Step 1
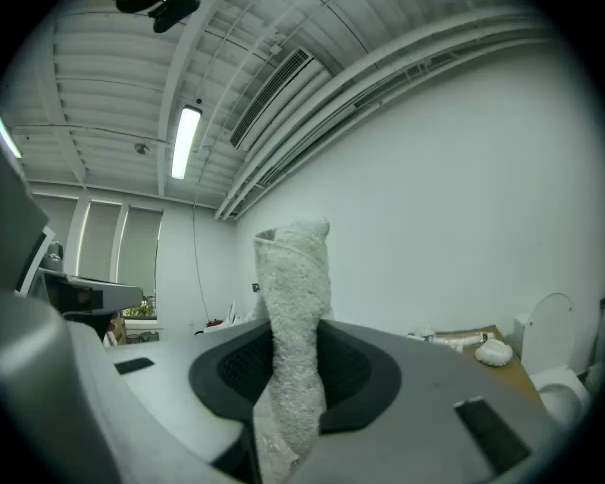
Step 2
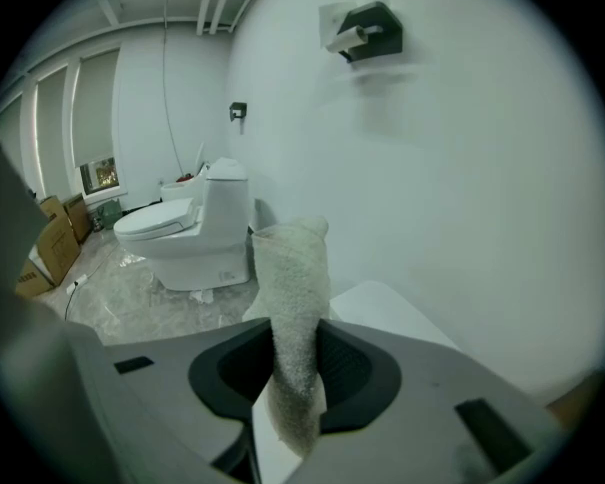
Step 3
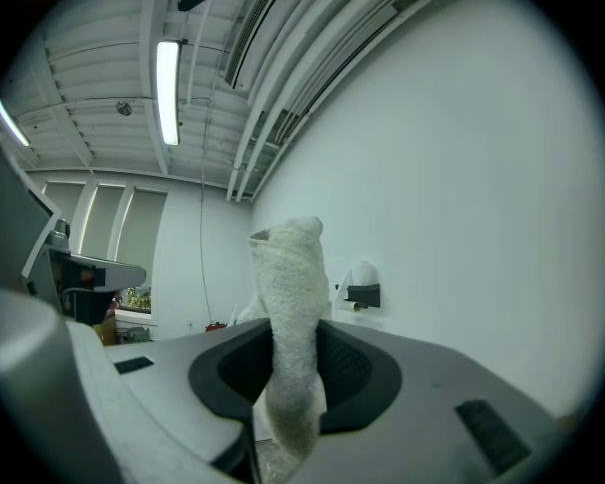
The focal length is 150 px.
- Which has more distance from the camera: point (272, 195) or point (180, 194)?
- point (180, 194)
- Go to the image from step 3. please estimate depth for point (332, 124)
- around 3.2 ft
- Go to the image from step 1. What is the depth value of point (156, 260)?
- around 6.8 ft
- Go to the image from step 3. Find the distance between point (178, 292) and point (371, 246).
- around 8.7 ft
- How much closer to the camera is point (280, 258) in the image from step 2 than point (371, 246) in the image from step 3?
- 1.8 ft
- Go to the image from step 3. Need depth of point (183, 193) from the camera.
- around 7.3 ft
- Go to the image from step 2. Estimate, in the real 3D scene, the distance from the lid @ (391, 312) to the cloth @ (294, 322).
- around 0.7 ft
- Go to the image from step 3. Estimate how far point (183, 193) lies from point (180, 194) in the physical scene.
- around 0.2 ft
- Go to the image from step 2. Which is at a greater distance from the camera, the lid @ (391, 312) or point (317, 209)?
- point (317, 209)
